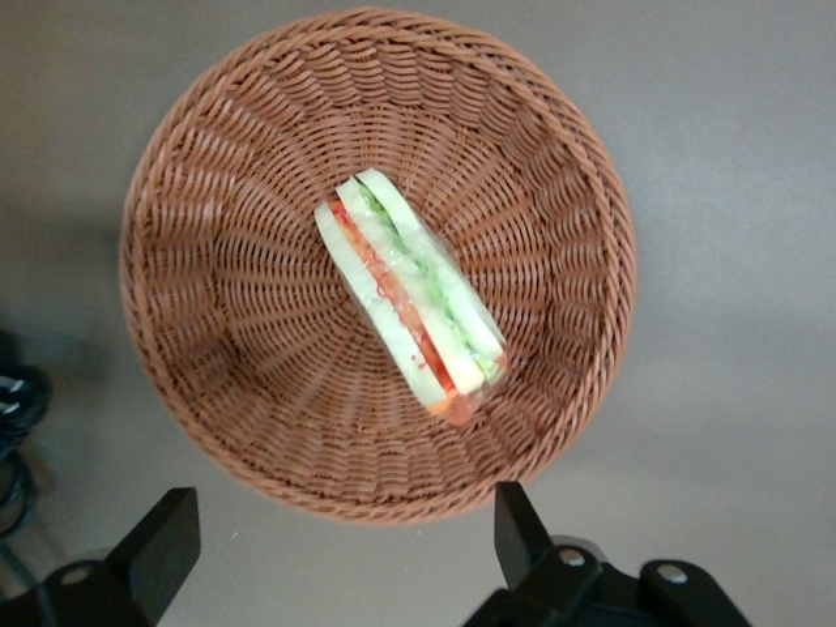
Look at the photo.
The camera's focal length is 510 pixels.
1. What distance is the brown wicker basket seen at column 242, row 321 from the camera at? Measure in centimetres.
33.7 cm
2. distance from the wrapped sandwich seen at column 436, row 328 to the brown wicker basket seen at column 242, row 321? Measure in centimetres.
16.7 cm
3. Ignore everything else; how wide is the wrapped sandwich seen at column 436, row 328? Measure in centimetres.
4.8 cm
